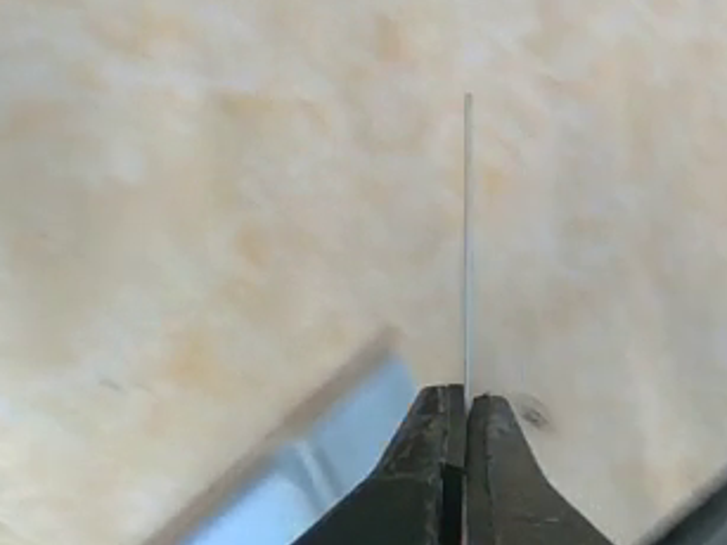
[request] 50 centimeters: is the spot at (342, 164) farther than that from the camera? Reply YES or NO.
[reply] NO
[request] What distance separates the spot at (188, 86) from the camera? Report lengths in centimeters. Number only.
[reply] 35.7
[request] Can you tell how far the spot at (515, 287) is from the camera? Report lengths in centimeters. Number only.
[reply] 47.0
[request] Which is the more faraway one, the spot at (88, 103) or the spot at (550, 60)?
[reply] spot at (550, 60)
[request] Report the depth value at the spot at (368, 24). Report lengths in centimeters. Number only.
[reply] 41.7
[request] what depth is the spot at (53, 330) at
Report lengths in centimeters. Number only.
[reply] 31.8
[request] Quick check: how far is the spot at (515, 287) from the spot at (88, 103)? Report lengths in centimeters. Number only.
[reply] 21.7
